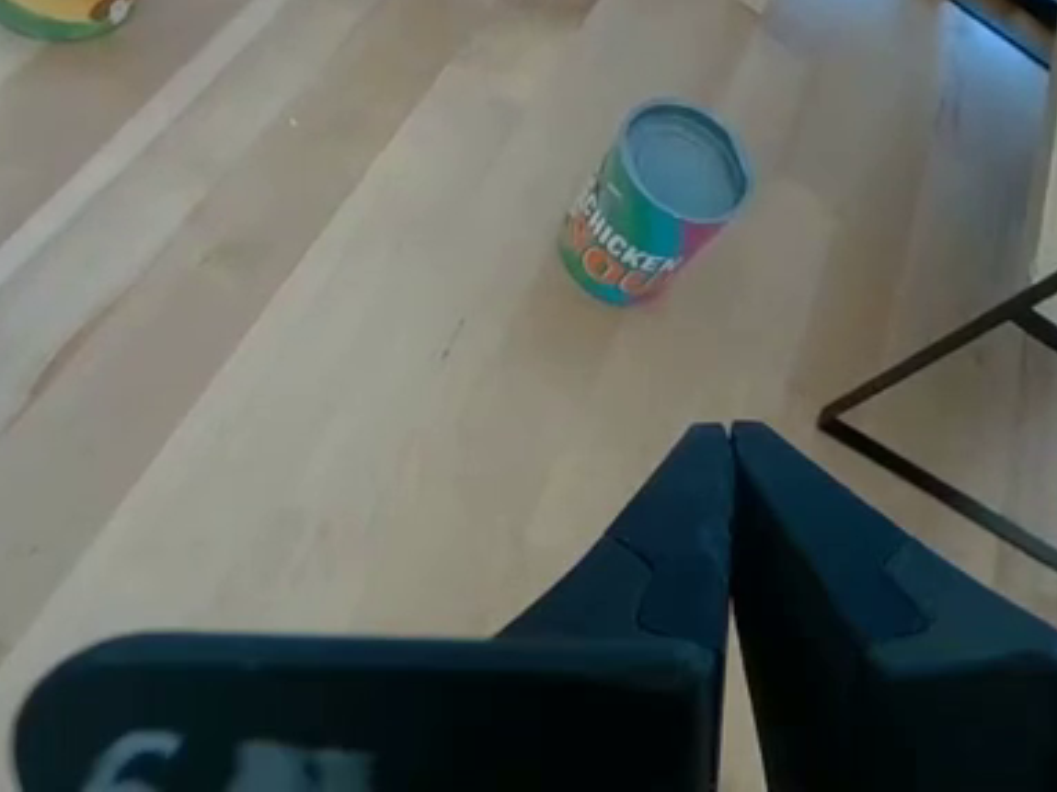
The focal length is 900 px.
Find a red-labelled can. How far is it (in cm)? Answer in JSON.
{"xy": [647, 205], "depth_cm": 38.0}
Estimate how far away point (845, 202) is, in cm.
54.5
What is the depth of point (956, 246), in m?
0.571
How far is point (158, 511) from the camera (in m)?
0.327
